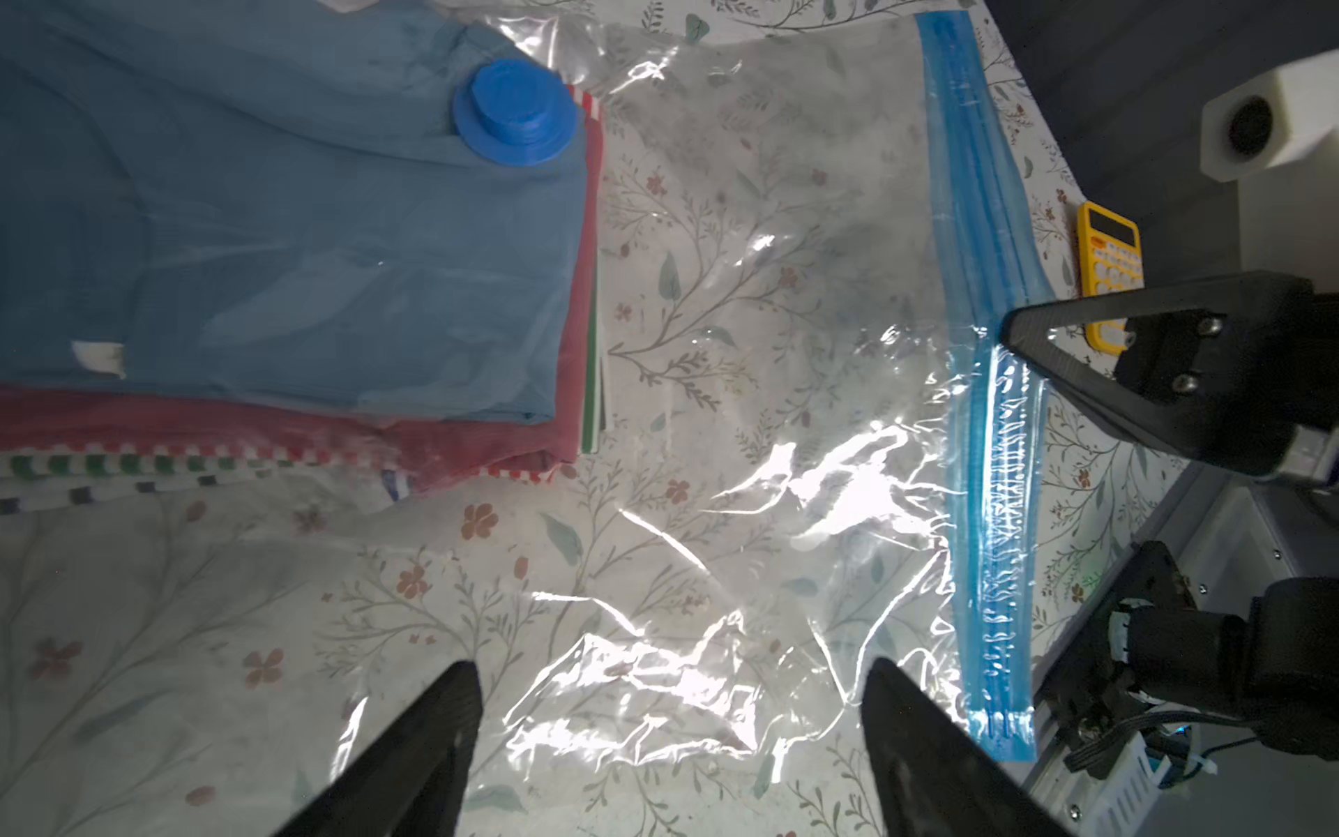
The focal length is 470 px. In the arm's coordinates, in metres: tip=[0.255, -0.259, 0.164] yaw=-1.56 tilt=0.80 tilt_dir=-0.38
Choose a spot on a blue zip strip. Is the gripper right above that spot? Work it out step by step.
Blue zip strip: pixel (978, 199)
Where the gripper would land: (559, 605)
Offset right in the image ≈ 0.159 m
Offset up in the image ≈ 0.166 m
Image right, in the arm's axes = (cos(yaw), sin(yaw)) = (cos(-1.56), sin(-1.56)) = (0.011, -1.000)
Image up, in the arm's axes = (-sin(yaw), cos(yaw)) = (1.000, 0.011)
Move = offset right × image right + offset up × image up = 0.159 × (0.011, -1.000) + 0.166 × (1.000, 0.011) = (0.168, -0.157) m
Target = tip + move = (0.255, -0.259) + (0.168, -0.157) = (0.423, -0.416) m
Length of the move = √(0.168² + (-0.157)²) = 0.230 m
Lined up (within 0.02 m)? 0.230 ≥ 0.02, so no
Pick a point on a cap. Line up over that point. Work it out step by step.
Cap: pixel (513, 111)
Where the gripper would land: (559, 605)
Offset right in the image ≈ -0.040 m
Offset up in the image ≈ 0.191 m
Image right, in the arm's axes = (cos(yaw), sin(yaw)) = (cos(-1.56), sin(-1.56)) = (0.011, -1.000)
Image up, in the arm's axes = (-sin(yaw), cos(yaw)) = (1.000, 0.011)
Move = offset right × image right + offset up × image up = -0.040 × (0.011, -1.000) + 0.191 × (1.000, 0.011) = (0.191, 0.042) m
Target = tip + move = (0.255, -0.259) + (0.191, 0.042) = (0.446, -0.217) m
Length of the move = √(0.191² + 0.042²) = 0.196 m
Lined up to begin with (within 0.02 m)? 0.196 ≥ 0.02, so no
